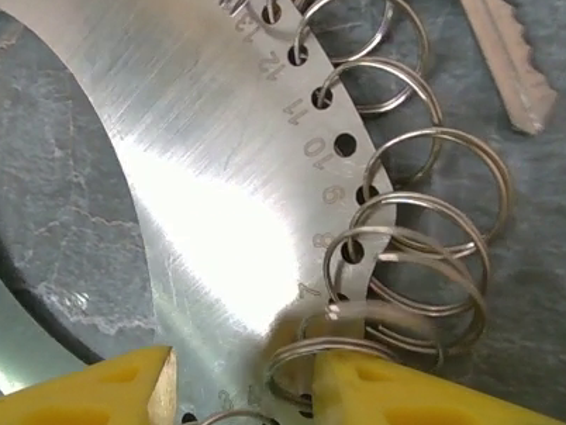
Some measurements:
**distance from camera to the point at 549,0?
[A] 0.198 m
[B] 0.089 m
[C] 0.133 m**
B

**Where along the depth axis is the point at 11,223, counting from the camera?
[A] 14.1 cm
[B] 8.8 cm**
A

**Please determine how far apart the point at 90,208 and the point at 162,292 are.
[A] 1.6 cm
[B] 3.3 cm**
B

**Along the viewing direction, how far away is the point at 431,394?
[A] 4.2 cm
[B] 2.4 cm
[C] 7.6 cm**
C

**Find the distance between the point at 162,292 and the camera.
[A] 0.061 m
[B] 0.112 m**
B

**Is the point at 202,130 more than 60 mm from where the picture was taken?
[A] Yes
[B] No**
A

